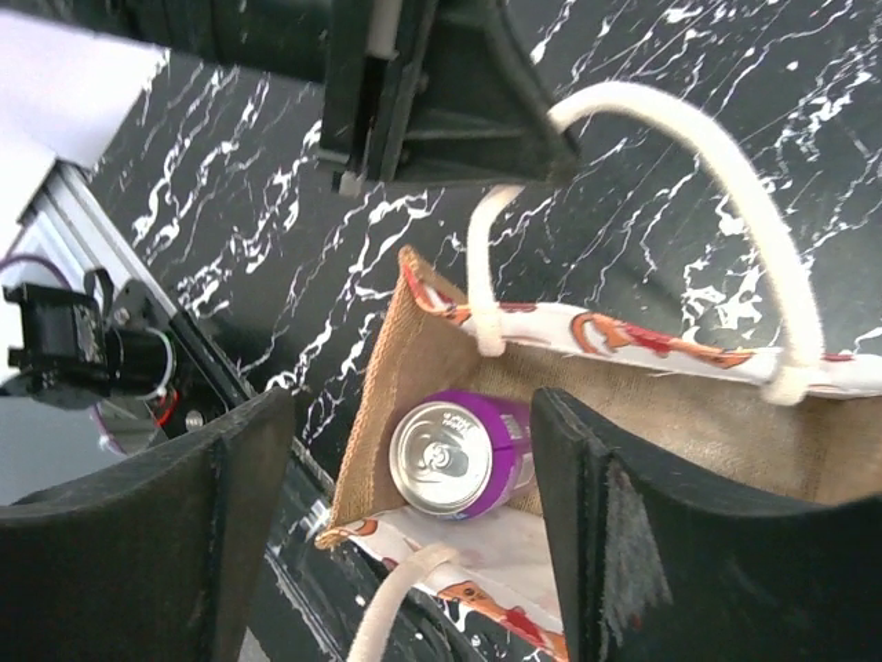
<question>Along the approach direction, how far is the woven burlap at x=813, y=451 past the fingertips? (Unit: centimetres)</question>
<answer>Roughly 5.1 centimetres.</answer>
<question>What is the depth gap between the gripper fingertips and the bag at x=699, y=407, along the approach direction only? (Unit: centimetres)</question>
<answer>I'd say 8.5 centimetres.</answer>
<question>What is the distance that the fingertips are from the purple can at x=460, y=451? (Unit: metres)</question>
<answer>roughly 0.115 metres</answer>
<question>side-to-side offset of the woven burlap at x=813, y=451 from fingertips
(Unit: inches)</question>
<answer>Just about 8.3 inches to the right.</answer>
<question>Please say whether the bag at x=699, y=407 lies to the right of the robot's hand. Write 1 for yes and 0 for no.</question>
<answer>1</answer>
